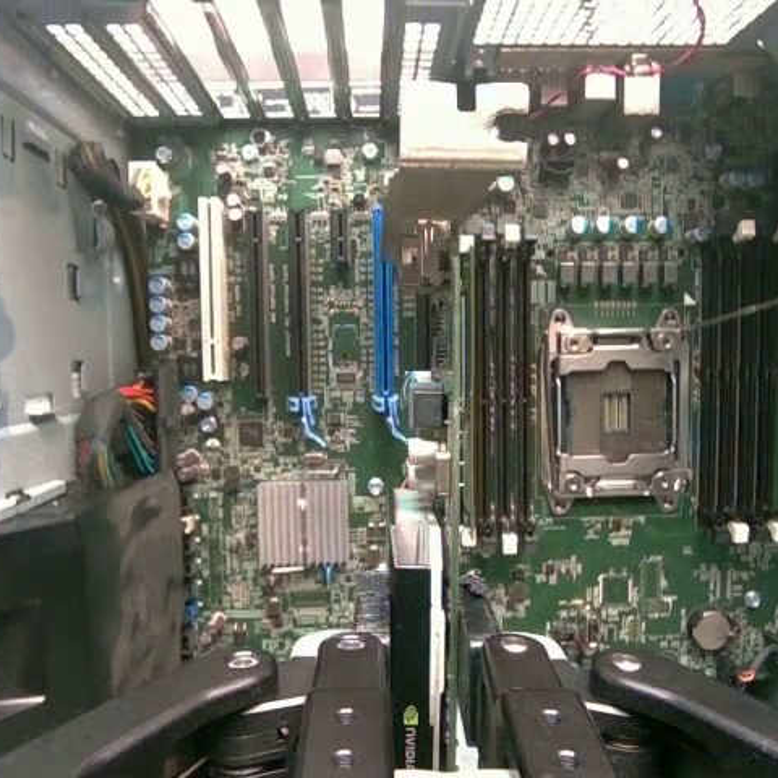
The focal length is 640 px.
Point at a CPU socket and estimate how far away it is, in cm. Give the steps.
Location: (613, 384)
Edges: (614, 328), (616, 497)
Span in the image = sqrt((616 - 614)^2 + (497 - 328)^2) = 169 px
Real span ≈ 8.4 cm
Depth = focal length * real span / span in the image = 640 * 8.4 / 169 = 31.8 cm
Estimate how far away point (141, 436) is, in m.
0.280
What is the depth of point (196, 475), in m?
0.316
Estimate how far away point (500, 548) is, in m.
0.322
